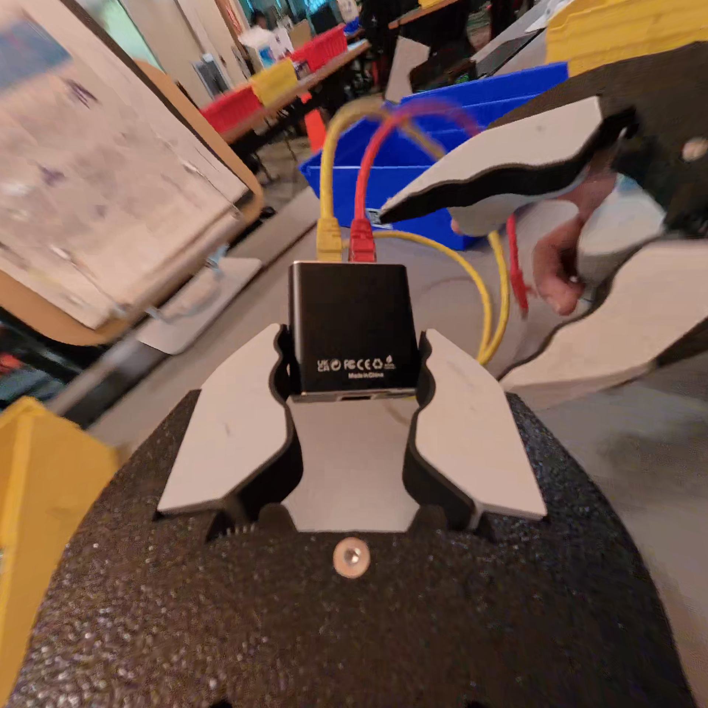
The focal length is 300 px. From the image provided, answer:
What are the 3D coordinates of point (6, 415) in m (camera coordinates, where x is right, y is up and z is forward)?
(-0.362, -0.064, 0.309)

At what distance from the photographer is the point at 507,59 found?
2.479 feet

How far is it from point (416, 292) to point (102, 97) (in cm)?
45.3

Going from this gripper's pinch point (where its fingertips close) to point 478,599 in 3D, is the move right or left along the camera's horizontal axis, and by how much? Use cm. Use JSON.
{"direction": "right", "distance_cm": 1.9}

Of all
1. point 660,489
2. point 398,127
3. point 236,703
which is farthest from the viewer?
point 398,127

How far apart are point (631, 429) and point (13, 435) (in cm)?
55.0

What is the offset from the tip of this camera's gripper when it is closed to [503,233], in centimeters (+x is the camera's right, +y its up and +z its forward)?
(17.4, 13.0, 20.2)

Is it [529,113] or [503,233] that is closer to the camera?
[529,113]

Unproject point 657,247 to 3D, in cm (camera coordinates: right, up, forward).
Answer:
(9.9, 3.5, 9.7)

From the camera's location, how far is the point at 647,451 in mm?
177

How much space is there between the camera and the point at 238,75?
4959 mm

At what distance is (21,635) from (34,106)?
50.0cm

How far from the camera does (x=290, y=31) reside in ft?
11.625

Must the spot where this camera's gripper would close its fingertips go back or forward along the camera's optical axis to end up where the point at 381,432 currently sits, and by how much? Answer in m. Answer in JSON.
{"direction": "forward", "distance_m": 0.107}

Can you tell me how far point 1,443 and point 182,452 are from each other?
413 mm

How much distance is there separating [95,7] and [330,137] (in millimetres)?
7871

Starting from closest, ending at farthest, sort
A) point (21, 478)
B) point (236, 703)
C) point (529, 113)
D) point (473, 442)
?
point (236, 703), point (473, 442), point (529, 113), point (21, 478)

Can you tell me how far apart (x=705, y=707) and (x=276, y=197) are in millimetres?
3576

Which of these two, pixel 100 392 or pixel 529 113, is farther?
pixel 100 392

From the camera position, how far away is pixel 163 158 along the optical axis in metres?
0.394

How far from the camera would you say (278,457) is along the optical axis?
69mm

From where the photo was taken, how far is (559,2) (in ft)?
2.790

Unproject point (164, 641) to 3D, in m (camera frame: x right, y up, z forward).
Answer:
(-0.026, -0.039, 0.041)

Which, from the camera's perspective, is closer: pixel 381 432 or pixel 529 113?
pixel 529 113

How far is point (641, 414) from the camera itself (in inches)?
7.49

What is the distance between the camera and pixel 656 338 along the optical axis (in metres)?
0.090

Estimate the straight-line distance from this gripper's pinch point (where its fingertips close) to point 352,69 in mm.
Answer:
2407
